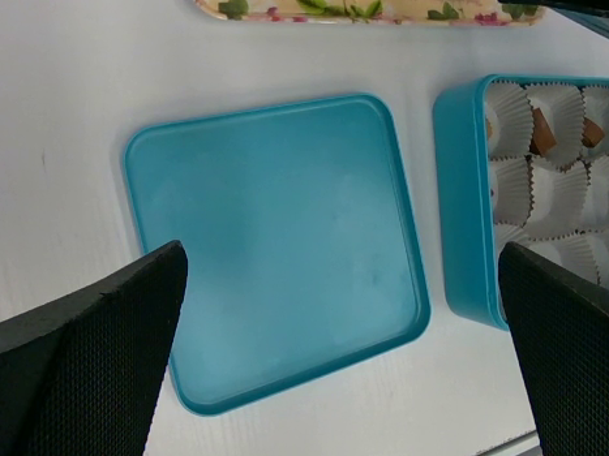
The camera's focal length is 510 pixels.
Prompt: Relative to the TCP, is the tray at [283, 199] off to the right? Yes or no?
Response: no

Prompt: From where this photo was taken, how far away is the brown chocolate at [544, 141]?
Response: 16.8 in

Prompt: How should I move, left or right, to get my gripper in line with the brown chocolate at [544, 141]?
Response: right

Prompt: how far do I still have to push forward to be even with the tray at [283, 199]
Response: 5.5 in

